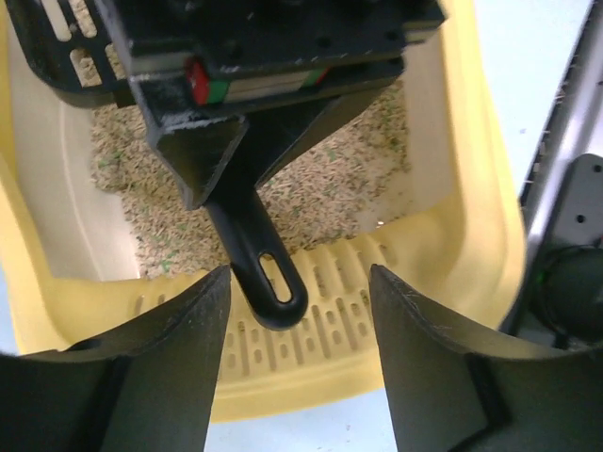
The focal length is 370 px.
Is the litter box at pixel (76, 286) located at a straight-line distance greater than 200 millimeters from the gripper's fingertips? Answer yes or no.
no
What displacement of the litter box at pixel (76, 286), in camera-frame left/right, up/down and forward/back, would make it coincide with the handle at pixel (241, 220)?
right by 92 millimeters; up by 32 millimeters; back by 46 millimeters
